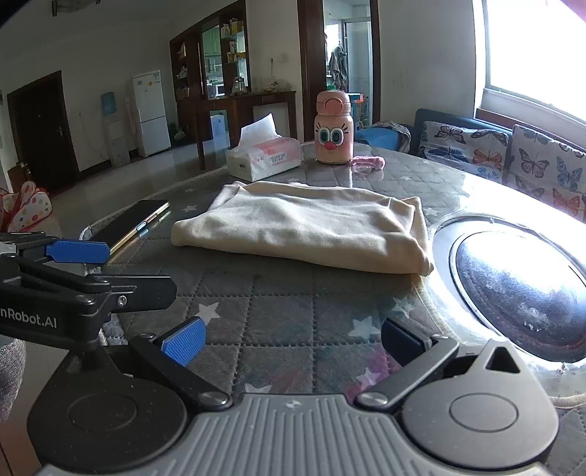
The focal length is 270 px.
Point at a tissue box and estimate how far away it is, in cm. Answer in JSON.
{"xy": [255, 162], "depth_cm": 44.7}
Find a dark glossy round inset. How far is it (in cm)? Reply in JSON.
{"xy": [522, 285], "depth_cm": 21.9}
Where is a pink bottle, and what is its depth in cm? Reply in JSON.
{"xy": [334, 124], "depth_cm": 48.4}
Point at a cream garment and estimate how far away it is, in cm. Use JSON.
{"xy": [338, 227], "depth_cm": 28.4}
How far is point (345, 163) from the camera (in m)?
0.533
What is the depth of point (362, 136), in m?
1.401
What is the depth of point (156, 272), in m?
0.270
